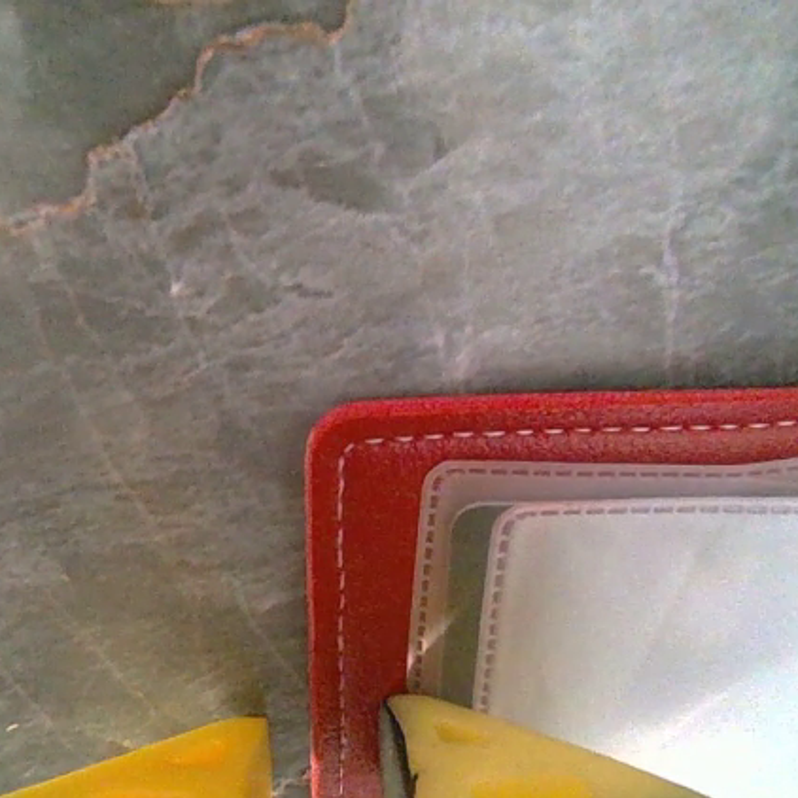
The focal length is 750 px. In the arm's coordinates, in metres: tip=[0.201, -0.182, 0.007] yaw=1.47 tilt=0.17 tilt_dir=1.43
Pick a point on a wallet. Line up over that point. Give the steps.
Wallet: pixel (674, 581)
Going straight down, the gripper lands at: (327, 731)
Offset right in the image ≈ 0.040 m
Offset up in the image ≈ 0.021 m
Image right, in the arm's axes = (cos(yaw), sin(yaw)) = (cos(1.47), sin(1.47)) = (0.101, 0.995)
Image up, in the arm's axes = (-sin(yaw), cos(yaw)) = (-0.995, 0.101)
Move = offset right · image right + offset up · image up = 0.040 · (0.101, 0.995) + 0.021 · (-0.995, 0.101) = (-0.017, 0.042) m
New position = tip + move = (0.201, -0.182) + (-0.017, 0.042) = (0.184, -0.140) m
Length of the move = √((-0.017)² + 0.042²) = 0.045 m
Lined up before the move (within 0.02 m)? 0.045 ≥ 0.02, so no
